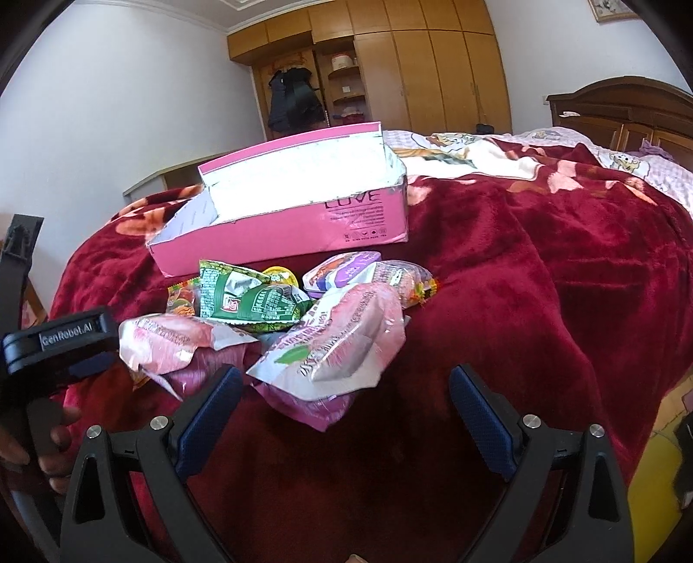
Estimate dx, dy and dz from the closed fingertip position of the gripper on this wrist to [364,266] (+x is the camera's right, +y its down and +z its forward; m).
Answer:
(0.011, -0.054, 0.057)

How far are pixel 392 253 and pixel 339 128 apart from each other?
0.196 m

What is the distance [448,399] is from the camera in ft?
0.365

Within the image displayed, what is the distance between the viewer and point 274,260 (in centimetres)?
23.9

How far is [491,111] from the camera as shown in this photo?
2.112 meters

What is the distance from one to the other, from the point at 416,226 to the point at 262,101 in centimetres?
378.5

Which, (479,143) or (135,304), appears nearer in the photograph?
(135,304)

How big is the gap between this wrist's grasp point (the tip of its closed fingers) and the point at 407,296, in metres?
0.051

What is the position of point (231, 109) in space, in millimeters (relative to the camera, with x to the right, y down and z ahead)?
(-1290, -2012, 2253)

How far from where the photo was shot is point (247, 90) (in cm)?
253.0

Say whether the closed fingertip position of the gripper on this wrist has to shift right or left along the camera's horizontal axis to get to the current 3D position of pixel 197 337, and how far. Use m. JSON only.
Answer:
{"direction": "left", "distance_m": 0.074}

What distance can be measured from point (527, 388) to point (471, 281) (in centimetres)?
8.3

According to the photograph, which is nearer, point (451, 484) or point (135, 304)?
point (451, 484)

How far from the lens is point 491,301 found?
13.9 cm

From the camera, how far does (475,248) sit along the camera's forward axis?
197mm

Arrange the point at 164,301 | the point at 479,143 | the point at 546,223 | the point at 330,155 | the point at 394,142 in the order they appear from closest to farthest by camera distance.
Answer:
the point at 546,223 → the point at 164,301 → the point at 330,155 → the point at 479,143 → the point at 394,142

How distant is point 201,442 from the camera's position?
0.066 metres

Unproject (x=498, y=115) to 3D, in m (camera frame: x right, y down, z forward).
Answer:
(1.662, -1.931, 2.110)

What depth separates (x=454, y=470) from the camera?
0.088 metres

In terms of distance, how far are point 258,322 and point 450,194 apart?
0.223m

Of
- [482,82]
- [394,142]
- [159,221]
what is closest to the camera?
[159,221]

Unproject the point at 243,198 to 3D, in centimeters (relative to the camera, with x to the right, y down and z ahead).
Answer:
(-15.8, -14.0, 36.7)

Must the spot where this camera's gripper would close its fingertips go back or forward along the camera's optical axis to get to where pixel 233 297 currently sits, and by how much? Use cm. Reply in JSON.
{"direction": "forward", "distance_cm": 5.0}

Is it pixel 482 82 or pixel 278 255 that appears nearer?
pixel 278 255

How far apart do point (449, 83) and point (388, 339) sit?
122.70 inches

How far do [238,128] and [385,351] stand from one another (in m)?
3.225

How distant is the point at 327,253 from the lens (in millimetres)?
232
